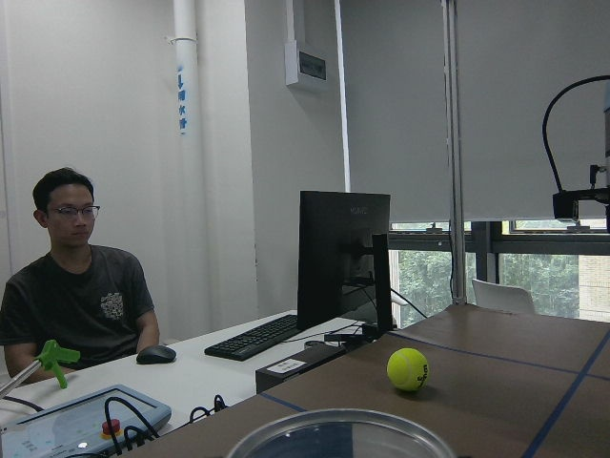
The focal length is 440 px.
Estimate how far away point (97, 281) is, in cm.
158.6
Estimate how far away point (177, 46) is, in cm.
245.4
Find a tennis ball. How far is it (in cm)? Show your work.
Position in the image: (407, 364)
Edge pixels: (407, 348), (407, 390)
Span in pixels = 390 - 348 = 42 px
Physical span ≈ 6.6 cm
Depth = focal length * physical span / span in pixels = 440 * 6.6 / 42 = 69.1 cm
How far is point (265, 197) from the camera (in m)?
2.412
